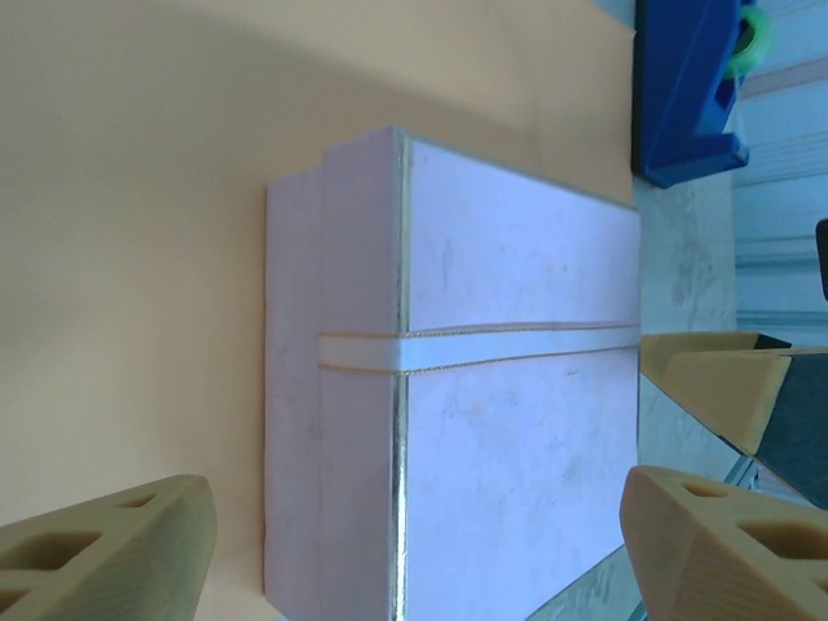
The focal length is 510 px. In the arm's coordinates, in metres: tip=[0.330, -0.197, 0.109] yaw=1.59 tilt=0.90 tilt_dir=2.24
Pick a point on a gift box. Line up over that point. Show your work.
Gift box: pixel (518, 428)
Where the gripper would land: (204, 423)
Gap right in the image ≈ 0.071 m
Gap up in the image ≈ -0.002 m
Image right, in the arm's axes = (cos(yaw), sin(yaw)) = (cos(1.59), sin(1.59)) = (-0.019, 1.000)
Image up, in the arm's axes = (-sin(yaw), cos(yaw)) = (-1.000, -0.019)
Move = gap right × image right + gap up × image up = 0.071 × (-0.019, 1.000) + (-0.002) × (-1.000, -0.019) = (0.001, 0.071) m
Target = tip + move = (0.330, -0.197) + (0.001, 0.071) = (0.331, -0.126) m
Distance to move = √(0.001² + 0.071²) = 0.071 m
Already lined up (within 0.02 m)? 0.071 ≥ 0.02, so no
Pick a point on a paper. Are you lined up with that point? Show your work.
Paper: pixel (142, 193)
Where the gripper would land: (204, 423)
Gap right in the image ≈ -0.021 m
Gap up in the image ≈ 0.068 m
Image right, in the arm's axes = (cos(yaw), sin(yaw)) = (cos(1.59), sin(1.59)) = (-0.019, 1.000)
Image up, in the arm's axes = (-sin(yaw), cos(yaw)) = (-1.000, -0.019)
Move = gap right × image right + gap up × image up = -0.021 × (-0.019, 1.000) + 0.068 × (-1.000, -0.019) = (-0.068, -0.022) m
Target = tip + move = (0.330, -0.197) + (-0.068, -0.022) = (0.262, -0.219) m
Distance to move = √((-0.068)² + (-0.022)²) = 0.071 m
Lined up (within 0.02 m)? 0.071 ≥ 0.02, so no
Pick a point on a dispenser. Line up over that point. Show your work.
Dispenser: pixel (685, 78)
Where the gripper would land: (204, 423)
Gap right in the image ≈ 0.324 m
Gap up in the image ≈ 0.212 m
Image right, in the arm's axes = (cos(yaw), sin(yaw)) = (cos(1.59), sin(1.59)) = (-0.019, 1.000)
Image up, in the arm's axes = (-sin(yaw), cos(yaw)) = (-1.000, -0.019)
Move = gap right × image right + gap up × image up = 0.324 × (-0.019, 1.000) + 0.212 × (-1.000, -0.019) = (-0.218, 0.320) m
Target = tip + move = (0.330, -0.197) + (-0.218, 0.320) = (0.112, 0.123) m
Distance to move = √((-0.218)² + 0.320²) = 0.387 m
Already lined up (within 0.02 m)? 0.387 ≥ 0.02, so no
